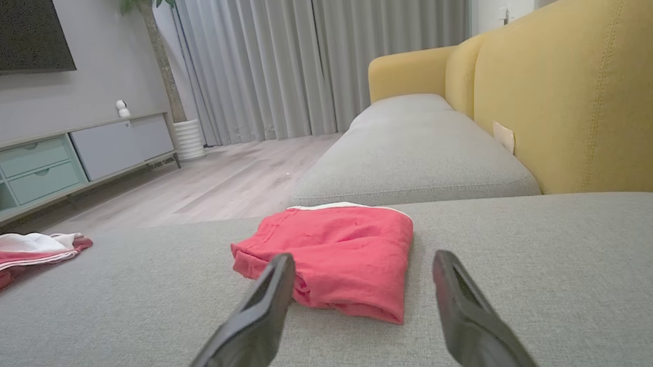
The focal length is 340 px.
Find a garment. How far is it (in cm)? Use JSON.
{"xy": [344, 238], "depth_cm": 33.8}
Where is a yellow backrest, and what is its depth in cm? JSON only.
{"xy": [629, 77], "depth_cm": 51.5}
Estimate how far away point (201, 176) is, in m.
2.724
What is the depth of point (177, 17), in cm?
366.4
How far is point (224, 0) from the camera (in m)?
3.572
